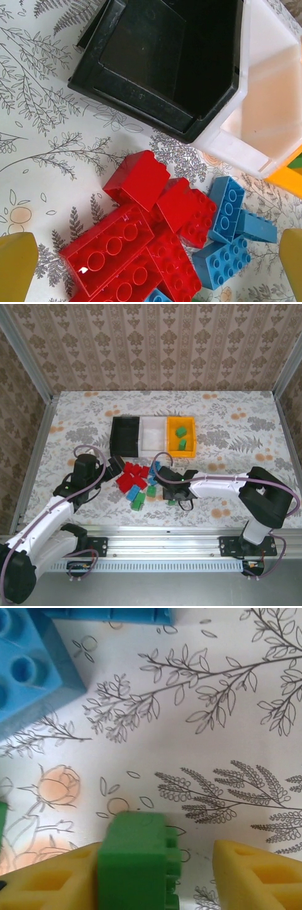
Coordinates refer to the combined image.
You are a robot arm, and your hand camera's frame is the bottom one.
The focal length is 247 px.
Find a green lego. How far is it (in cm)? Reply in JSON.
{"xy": [136, 860], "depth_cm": 6.9}
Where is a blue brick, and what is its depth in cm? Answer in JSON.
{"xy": [0, 678], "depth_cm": 7.7}
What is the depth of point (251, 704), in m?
0.089
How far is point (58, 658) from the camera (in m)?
0.081
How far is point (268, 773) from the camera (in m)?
0.091
